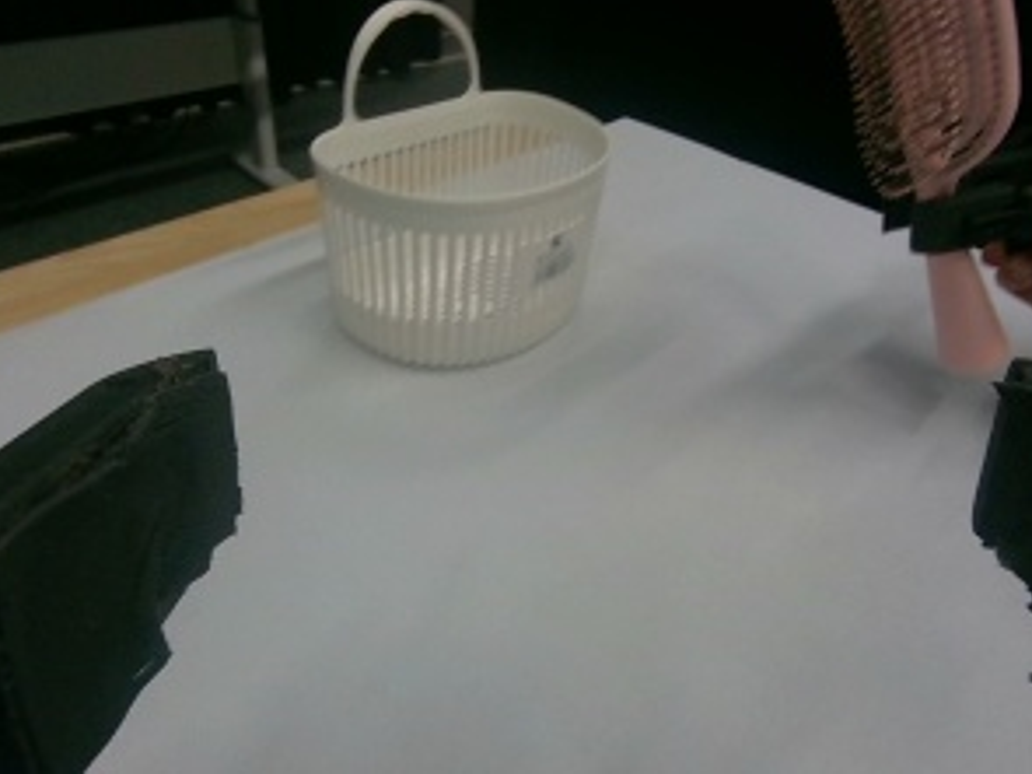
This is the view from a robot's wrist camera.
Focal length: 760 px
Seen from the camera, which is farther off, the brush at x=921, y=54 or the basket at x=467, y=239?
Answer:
the basket
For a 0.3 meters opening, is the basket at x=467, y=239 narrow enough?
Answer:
yes
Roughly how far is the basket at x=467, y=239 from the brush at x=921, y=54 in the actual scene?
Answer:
0.194 meters
